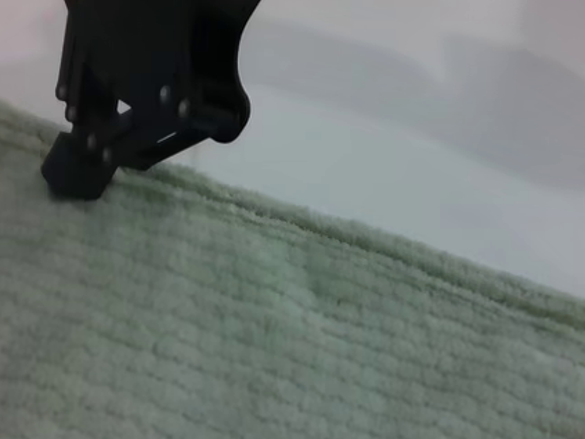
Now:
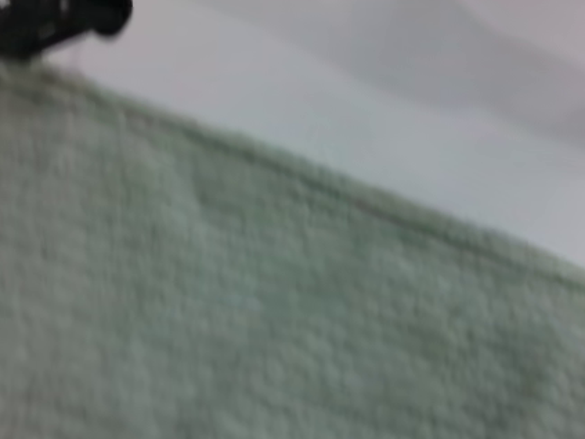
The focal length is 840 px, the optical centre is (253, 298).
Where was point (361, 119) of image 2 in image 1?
[483, 202]
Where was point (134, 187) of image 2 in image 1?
[247, 281]
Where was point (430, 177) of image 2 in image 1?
[563, 261]
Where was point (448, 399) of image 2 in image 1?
out of view
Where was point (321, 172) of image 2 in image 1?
[443, 259]
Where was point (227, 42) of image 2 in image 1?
[338, 130]
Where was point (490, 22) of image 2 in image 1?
out of view
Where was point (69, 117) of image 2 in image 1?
[181, 212]
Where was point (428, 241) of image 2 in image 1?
[566, 330]
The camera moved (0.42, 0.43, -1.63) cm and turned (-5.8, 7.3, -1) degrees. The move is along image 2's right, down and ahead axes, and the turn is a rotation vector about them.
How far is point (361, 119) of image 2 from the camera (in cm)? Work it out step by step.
In image 1: (483, 202)
Lens distortion: small
Corrected for the turn = (483, 202) rotated by (5.8, -7.3, 1) degrees = (376, 121)
Shift in x = 376 − 361 = 15 px
Pixels from centre = 376 − 253 = 123 px
Depth = (focal length × move right − pixels from centre × move ahead) / shift = (840 × 0.42 − 123 × (-1.63)) / 15 = (352.8 − (-200.49)) / 15 = 553.29 / 15 = 36.9 cm
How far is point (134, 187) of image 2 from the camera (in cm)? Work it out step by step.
In image 1: (247, 281)
Lens distortion: small
Corrected for the turn = (247, 281) rotated by (5.8, -7.3, 1) degrees = (140, 194)
Shift in y = 194 − 187 = 7 px, too small to triangulate
Depth by eye ≈ 30.8 cm
